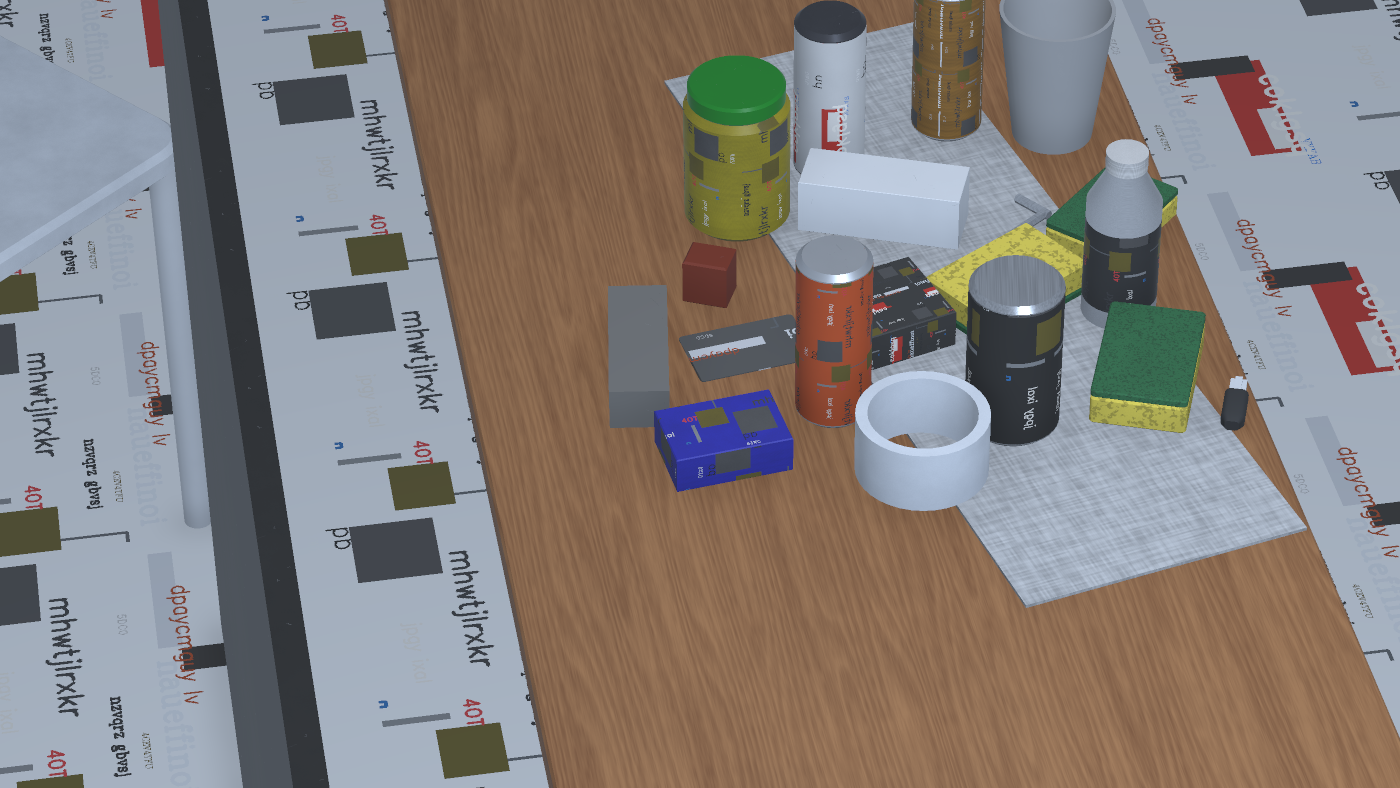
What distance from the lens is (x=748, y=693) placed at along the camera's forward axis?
2.951 m

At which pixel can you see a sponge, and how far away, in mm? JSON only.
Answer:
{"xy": [1147, 367], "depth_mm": 3161}

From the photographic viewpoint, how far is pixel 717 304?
10.724 feet

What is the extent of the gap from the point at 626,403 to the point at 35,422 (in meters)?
1.582

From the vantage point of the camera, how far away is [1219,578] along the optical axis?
3.035 metres

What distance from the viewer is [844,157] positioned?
3.335 metres

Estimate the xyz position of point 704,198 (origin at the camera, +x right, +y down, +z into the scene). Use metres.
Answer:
(0.003, -0.142, 3.307)

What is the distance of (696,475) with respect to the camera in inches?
122.26

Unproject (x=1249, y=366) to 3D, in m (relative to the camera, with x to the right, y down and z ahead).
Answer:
(0.564, -0.028, 4.657)

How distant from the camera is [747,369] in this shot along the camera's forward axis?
10.544 ft

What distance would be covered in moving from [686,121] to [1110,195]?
320mm

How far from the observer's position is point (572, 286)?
10.803 feet

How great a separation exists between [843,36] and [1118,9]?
1913 millimetres

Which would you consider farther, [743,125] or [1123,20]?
[1123,20]

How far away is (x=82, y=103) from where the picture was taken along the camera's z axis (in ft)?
13.922

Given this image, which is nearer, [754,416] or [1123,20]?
[754,416]

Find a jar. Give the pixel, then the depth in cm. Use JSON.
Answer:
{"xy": [736, 148], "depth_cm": 326.9}

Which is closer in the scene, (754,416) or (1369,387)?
(754,416)

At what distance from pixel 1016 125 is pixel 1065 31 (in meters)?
0.081
